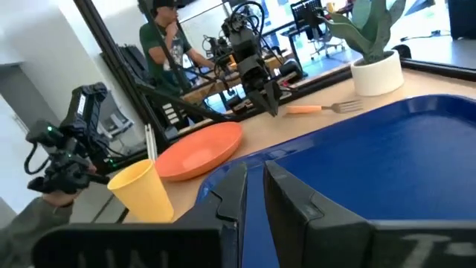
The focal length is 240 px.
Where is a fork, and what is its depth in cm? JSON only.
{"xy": [349, 106], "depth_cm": 53.8}
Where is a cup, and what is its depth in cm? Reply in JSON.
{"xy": [136, 186], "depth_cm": 37.9}
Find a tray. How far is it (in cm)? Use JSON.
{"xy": [387, 161], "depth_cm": 34.1}
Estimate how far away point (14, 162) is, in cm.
275.0
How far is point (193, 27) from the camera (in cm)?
402.1
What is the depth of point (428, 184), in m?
0.283
